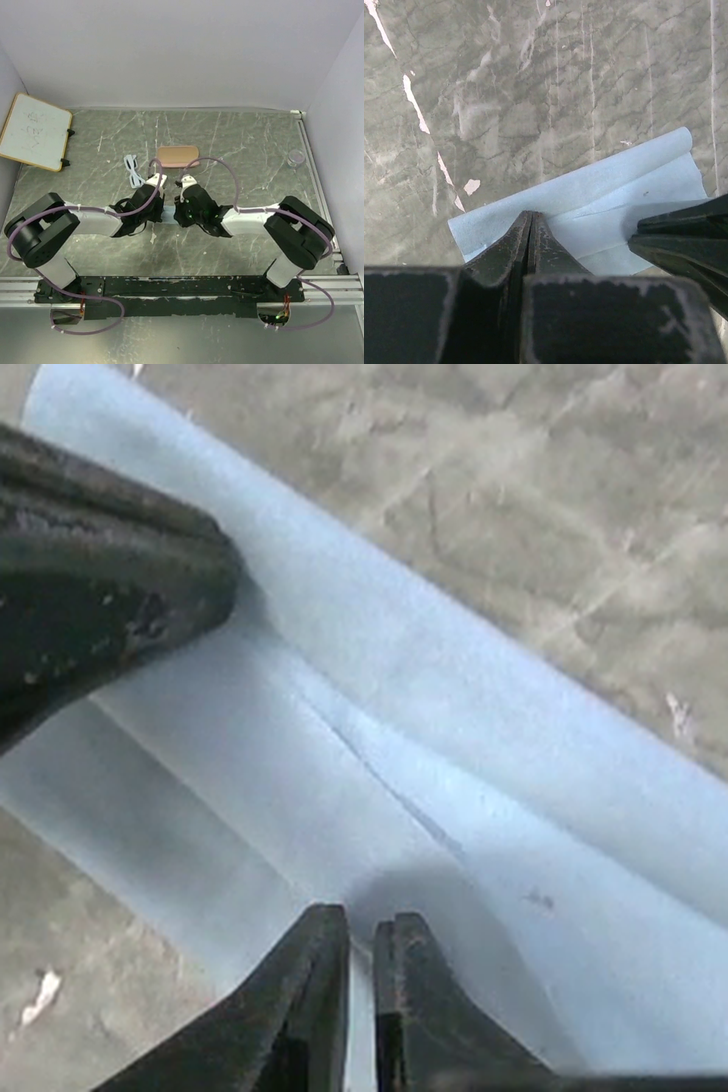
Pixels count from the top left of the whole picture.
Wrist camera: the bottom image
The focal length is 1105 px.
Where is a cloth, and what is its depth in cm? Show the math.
Pixel: (469, 807)
Opposite edges: (232, 982), (478, 618)
Size in pixels = sqrt((478 - 232)^2 + (982 - 618)^2) = 439 px
Actual size ≈ 6.3 cm
Distance from the camera = focal length * actual size / size in pixels = 1105 * 6.3 / 439 = 15.9 cm
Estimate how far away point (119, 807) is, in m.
0.166
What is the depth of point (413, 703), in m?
0.151
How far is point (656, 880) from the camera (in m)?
0.144
